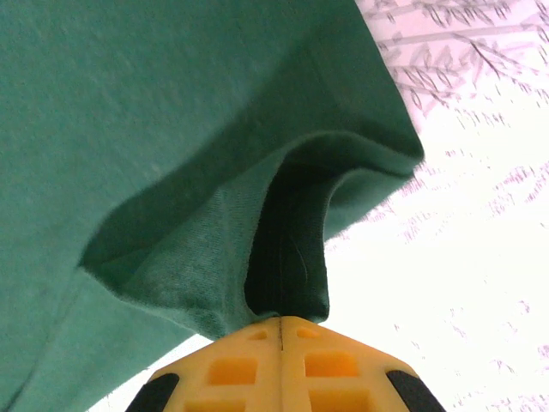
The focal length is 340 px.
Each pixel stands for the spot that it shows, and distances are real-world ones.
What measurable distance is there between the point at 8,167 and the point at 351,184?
6.87 inches

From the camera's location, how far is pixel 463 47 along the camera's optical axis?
11.4 cm

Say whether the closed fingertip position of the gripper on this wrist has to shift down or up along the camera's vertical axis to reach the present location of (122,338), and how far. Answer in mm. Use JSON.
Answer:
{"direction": "down", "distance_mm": 42}

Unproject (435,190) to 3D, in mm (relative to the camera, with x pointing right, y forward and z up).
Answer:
(63, 133, 6)

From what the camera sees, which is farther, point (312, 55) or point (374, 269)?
point (374, 269)

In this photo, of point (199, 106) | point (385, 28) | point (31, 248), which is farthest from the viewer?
point (31, 248)

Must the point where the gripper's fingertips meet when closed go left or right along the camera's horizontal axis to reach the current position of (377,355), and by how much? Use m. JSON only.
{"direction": "right", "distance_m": 0.020}

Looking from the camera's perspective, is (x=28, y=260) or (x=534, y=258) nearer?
(x=534, y=258)

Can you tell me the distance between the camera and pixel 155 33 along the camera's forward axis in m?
0.133

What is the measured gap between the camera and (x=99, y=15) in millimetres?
135

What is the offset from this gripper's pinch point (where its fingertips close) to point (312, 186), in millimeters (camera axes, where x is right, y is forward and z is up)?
(12, 29, 43)

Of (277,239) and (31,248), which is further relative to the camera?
(31,248)

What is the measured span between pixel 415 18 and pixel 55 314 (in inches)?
9.63

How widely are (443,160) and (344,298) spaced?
0.076 meters

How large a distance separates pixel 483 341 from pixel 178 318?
137 mm

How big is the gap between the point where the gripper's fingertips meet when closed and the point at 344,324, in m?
0.082

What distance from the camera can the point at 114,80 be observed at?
0.471ft

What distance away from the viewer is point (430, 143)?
127mm

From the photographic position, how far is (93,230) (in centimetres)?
17.5

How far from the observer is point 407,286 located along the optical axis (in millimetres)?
151

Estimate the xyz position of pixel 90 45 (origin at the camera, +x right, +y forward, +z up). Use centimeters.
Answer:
(-7.9, 14.0, 6.8)

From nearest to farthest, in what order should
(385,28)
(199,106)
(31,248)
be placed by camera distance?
(385,28), (199,106), (31,248)

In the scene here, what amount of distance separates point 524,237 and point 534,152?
0.113 ft

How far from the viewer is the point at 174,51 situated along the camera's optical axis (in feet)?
0.440

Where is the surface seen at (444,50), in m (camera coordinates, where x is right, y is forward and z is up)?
(0.058, 0.115, 0.054)

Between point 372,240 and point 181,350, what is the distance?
0.127 meters

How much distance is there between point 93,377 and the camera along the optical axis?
0.700 feet
